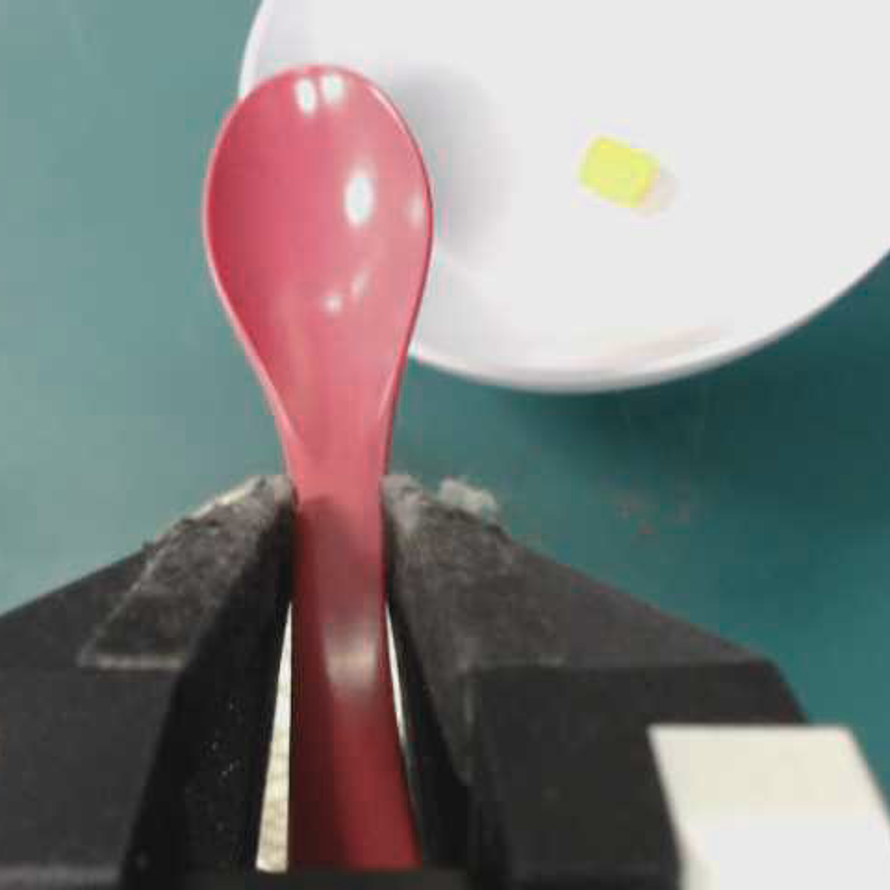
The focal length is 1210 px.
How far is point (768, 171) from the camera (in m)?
0.28
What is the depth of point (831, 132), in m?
0.27
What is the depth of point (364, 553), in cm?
16.2
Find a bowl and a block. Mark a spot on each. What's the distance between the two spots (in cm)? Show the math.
Bowl: pixel (644, 243), depth ≈ 28.6 cm
Block: pixel (620, 171), depth ≈ 27.9 cm
Offset across the image ≈ 1.7 cm
Depth offset = 28.6 − 27.9 = 0.7 cm
Distance = √(offset across the image² + depth offset²) = √(1.7² + 0.7²) = 1.8 cm
